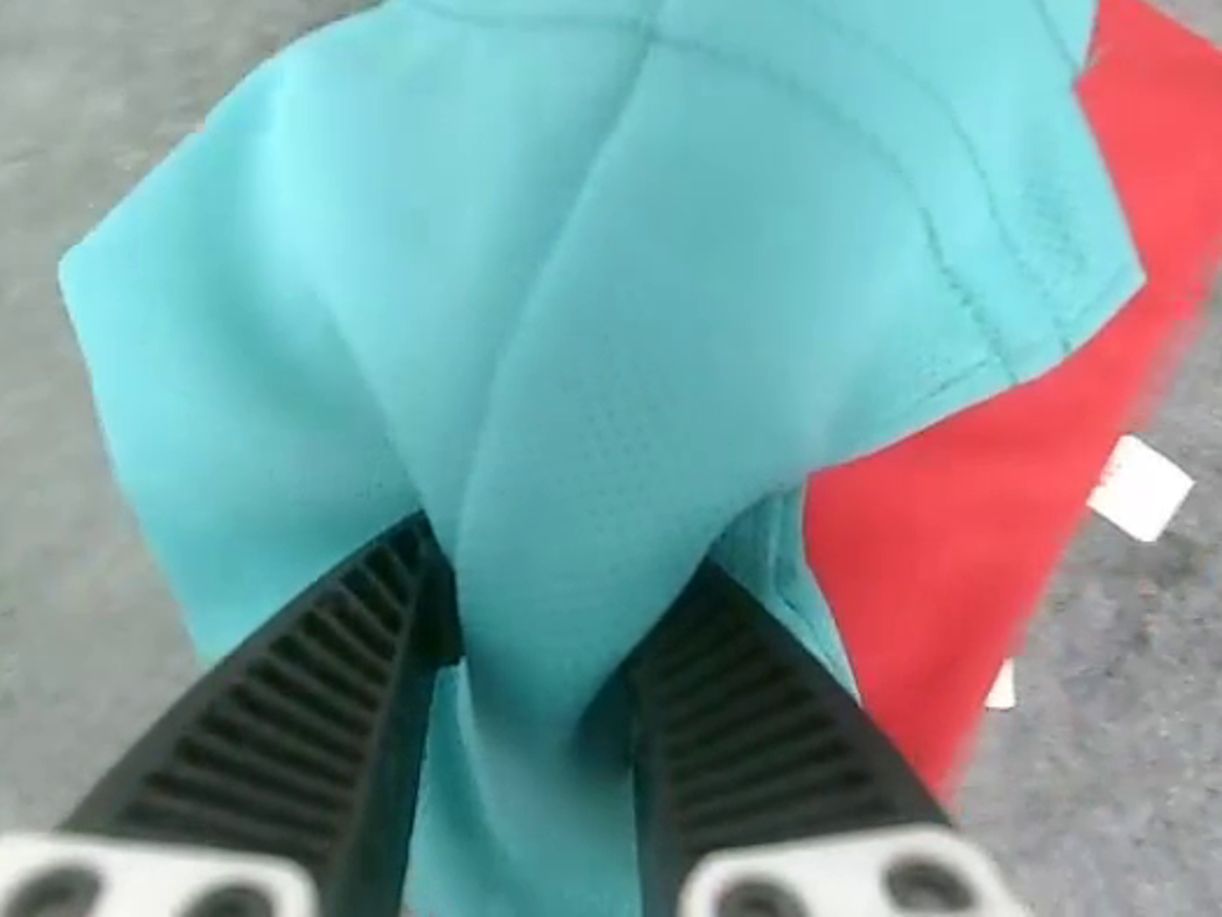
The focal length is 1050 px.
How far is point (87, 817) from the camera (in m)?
0.079
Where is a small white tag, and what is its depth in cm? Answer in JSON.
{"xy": [1141, 491], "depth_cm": 19.1}
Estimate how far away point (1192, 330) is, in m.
0.247
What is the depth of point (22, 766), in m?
0.259
